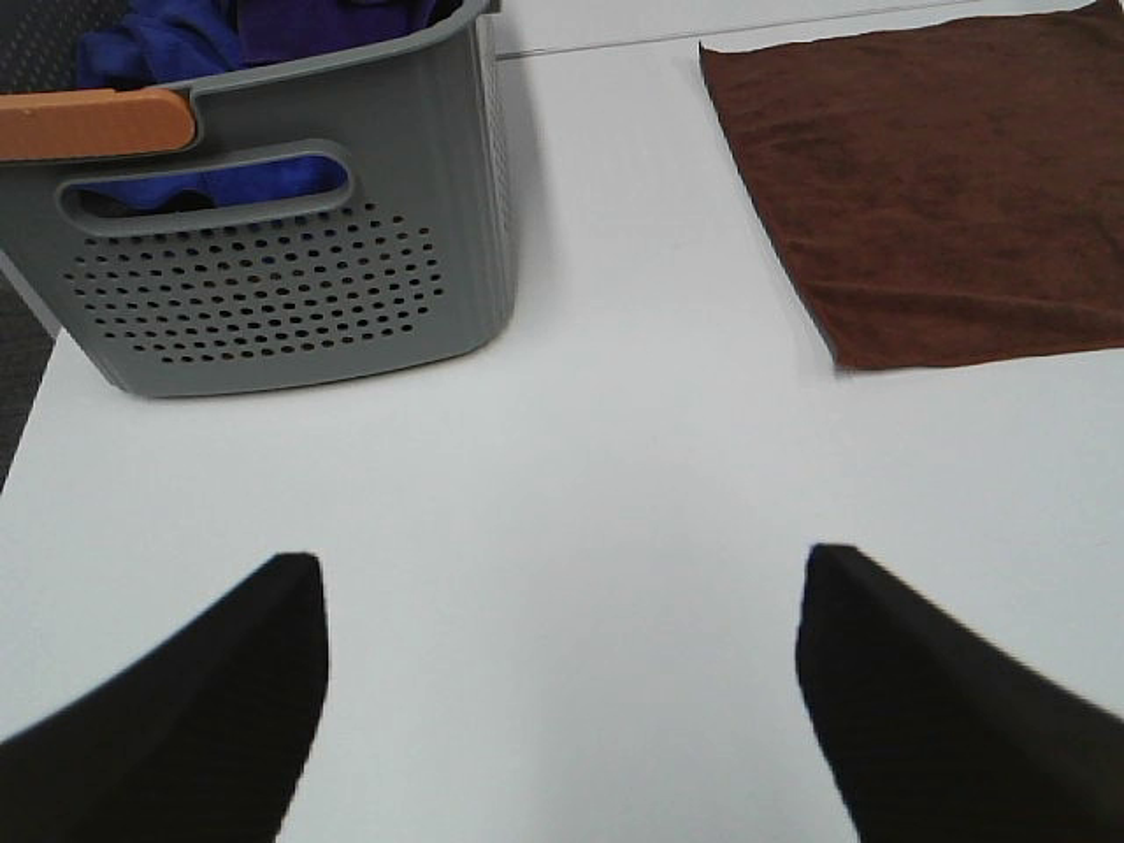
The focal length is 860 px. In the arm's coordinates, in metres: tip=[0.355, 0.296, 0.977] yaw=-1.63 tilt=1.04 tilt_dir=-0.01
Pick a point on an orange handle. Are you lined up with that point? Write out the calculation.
Orange handle: pixel (97, 123)
Going straight down, the gripper lands: below the picture
Gap right in the picture ≈ -0.174 m
Gap up in the picture ≈ 0.225 m
Picture right, in the arm's axes = (cos(yaw), sin(yaw)) = (cos(-1.63), sin(-1.63)) = (-0.059, -0.998)
Picture up, in the arm's axes = (-sin(yaw), cos(yaw)) = (0.998, -0.059)
Move = gap right × picture right + gap up × picture up = -0.174 × (-0.059, -0.998) + 0.225 × (0.998, -0.059) = (0.235, 0.160) m
Target = tip + move = (0.355, 0.296) + (0.235, 0.160) = (0.590, 0.456) m
Length of the move = √(0.235² + 0.160²) = 0.284 m
Lined up (within 0.02 m)? 0.284 ≥ 0.02, so no
